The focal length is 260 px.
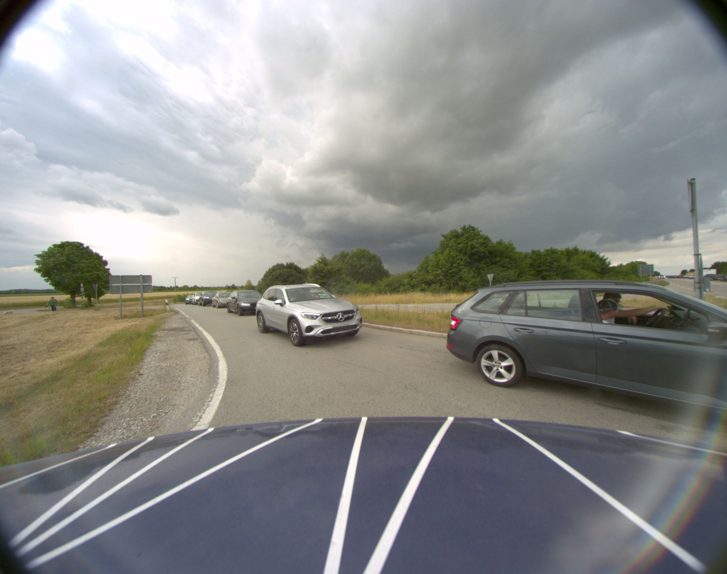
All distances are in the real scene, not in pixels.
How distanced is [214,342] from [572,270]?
43.3 meters

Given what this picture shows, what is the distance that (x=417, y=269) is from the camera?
128 feet

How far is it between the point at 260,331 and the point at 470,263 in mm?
34454

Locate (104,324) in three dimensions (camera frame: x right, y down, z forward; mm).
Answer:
(-15445, 2025, 15115)

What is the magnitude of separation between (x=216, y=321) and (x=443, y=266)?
89.5 feet

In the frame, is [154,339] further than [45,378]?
Yes

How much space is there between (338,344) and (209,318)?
38.6 ft

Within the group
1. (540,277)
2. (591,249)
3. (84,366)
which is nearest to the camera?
(84,366)

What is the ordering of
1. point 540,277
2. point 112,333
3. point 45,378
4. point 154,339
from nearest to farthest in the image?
point 45,378 → point 154,339 → point 112,333 → point 540,277

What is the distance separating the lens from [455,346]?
3.92 metres

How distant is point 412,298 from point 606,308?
20826 millimetres

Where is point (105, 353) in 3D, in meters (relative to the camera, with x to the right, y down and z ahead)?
(-7.64, 1.87, 7.52)

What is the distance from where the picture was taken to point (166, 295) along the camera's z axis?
67870 mm

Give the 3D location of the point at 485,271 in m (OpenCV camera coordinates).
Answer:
(15.42, -2.35, 32.50)

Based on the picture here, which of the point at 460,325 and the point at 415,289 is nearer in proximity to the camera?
the point at 460,325

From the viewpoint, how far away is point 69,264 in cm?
3014

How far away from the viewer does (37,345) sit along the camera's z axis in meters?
9.14

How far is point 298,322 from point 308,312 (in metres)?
0.38

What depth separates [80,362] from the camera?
646 centimetres

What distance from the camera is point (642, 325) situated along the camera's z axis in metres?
3.35

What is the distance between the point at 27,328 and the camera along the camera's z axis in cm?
1435

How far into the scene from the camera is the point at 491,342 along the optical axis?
3590 mm
